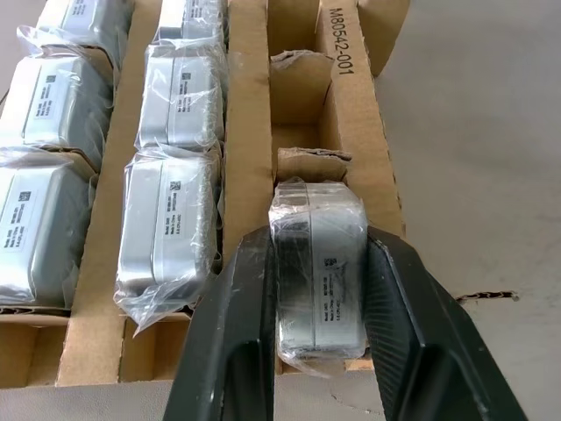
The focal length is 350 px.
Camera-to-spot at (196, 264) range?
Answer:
about 9 centimeters
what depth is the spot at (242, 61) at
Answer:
about 14 centimeters
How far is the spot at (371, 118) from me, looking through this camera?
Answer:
about 14 centimeters
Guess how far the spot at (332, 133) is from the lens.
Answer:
about 14 centimeters
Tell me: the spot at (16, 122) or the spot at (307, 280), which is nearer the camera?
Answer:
the spot at (307, 280)
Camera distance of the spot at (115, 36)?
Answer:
about 14 centimeters
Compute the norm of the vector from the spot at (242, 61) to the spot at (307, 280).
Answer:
about 10 centimeters
